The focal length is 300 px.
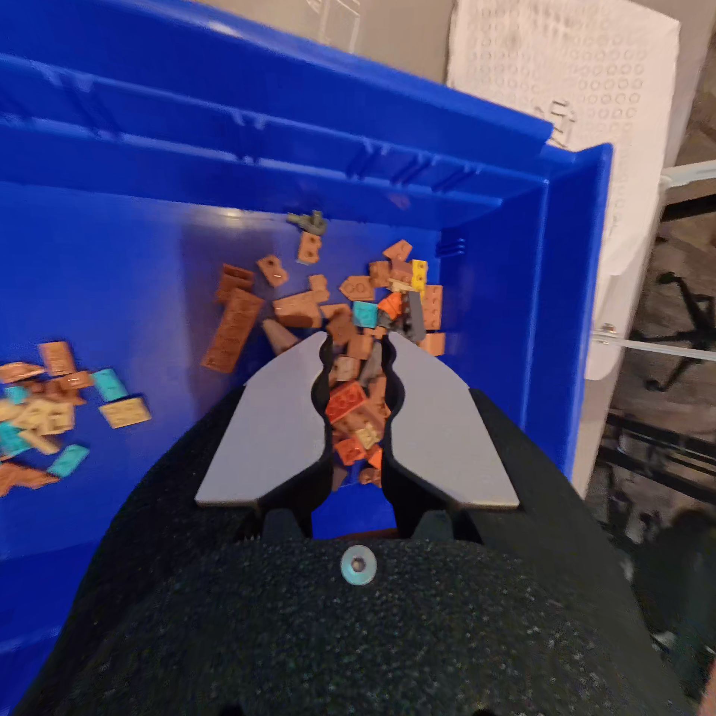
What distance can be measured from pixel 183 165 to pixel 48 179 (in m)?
0.06

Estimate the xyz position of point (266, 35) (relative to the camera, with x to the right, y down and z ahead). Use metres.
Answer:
(-0.023, -0.081, 0.076)

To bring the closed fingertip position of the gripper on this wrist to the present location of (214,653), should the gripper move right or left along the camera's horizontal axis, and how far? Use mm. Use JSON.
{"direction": "left", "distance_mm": 19}

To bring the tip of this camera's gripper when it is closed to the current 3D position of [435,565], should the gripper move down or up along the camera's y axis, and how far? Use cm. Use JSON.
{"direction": "down", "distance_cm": 4.4}

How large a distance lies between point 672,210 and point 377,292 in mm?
1986

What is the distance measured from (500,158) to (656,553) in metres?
1.95

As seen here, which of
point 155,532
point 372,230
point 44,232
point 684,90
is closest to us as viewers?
point 155,532

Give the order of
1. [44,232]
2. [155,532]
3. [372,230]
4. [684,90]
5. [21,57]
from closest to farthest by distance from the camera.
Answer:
1. [155,532]
2. [21,57]
3. [44,232]
4. [372,230]
5. [684,90]

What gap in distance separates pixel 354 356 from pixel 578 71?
0.25 meters

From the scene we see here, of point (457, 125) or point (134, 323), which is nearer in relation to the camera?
point (457, 125)

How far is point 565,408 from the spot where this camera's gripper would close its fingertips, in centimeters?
10.7

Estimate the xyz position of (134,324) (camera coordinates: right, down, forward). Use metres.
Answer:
(-0.118, -0.018, 0.159)

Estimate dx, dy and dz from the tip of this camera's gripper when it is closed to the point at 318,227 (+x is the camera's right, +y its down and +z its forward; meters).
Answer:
(-0.023, -0.066, 0.031)

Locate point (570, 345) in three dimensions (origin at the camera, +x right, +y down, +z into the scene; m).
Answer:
(0.100, -0.006, 0.141)

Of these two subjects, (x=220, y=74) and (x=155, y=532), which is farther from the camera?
(x=220, y=74)

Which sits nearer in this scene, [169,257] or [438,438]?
[438,438]

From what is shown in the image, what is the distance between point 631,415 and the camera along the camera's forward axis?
5.922ft

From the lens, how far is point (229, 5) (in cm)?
15.1

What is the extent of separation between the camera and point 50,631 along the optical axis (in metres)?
0.13

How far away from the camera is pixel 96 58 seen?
0.256 ft

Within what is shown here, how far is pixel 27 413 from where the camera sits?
0.456 feet

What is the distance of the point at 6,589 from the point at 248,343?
0.16 metres

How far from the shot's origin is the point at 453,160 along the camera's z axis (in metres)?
0.13

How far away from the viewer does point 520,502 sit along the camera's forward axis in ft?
0.21

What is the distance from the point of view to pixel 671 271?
5.484 feet

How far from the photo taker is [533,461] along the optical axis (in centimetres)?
7.2

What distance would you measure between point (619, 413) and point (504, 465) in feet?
7.45
